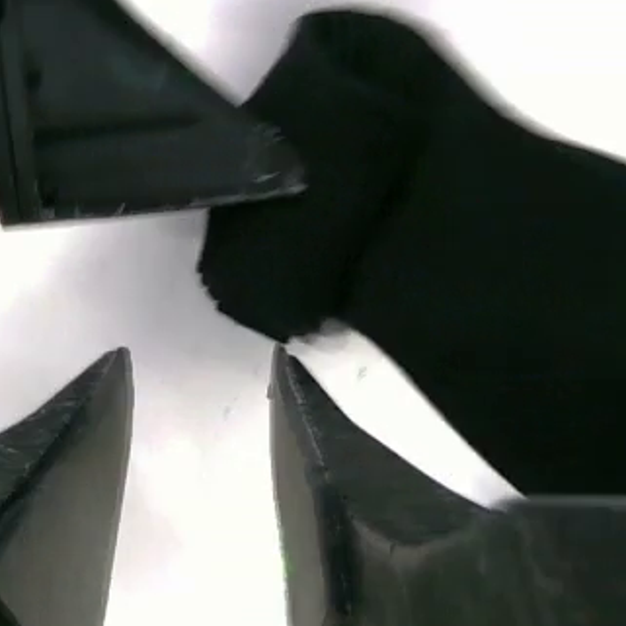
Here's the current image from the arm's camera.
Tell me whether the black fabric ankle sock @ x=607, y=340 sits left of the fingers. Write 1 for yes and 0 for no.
0

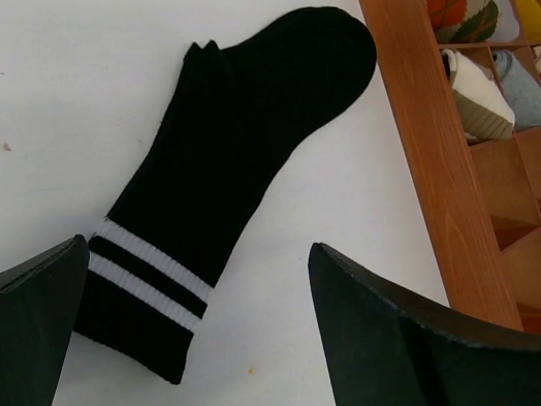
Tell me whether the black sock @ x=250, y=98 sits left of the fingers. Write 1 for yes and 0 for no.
0

